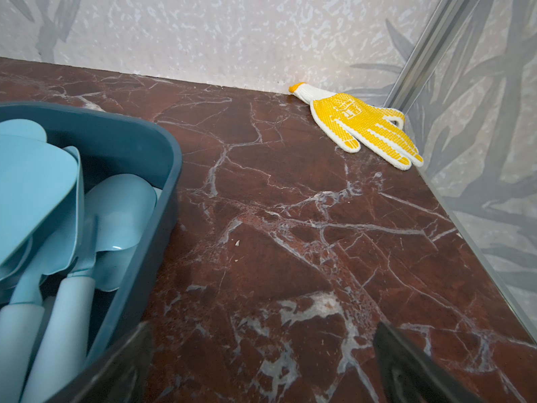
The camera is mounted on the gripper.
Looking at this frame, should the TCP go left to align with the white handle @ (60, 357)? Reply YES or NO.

YES

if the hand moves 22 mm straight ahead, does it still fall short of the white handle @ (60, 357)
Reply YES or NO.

NO

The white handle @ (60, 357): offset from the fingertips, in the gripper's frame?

108 mm to the left, 34 mm down and 9 mm forward

